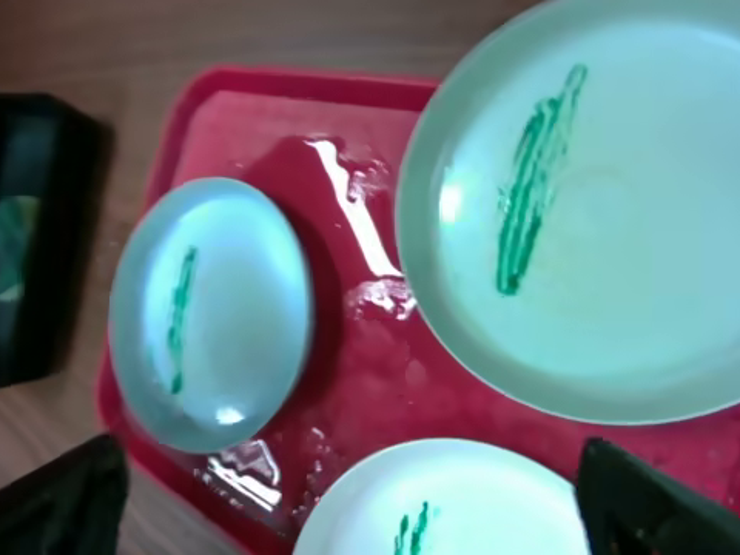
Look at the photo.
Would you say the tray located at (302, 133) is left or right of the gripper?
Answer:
left
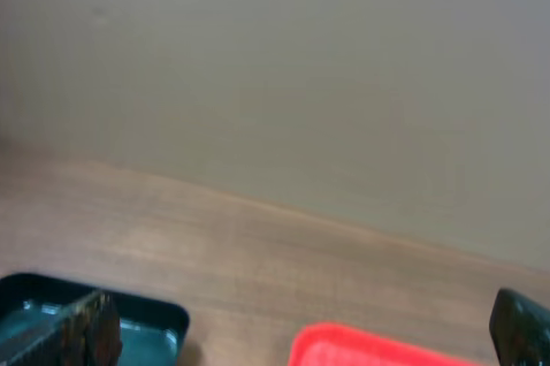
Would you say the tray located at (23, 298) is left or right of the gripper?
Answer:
left
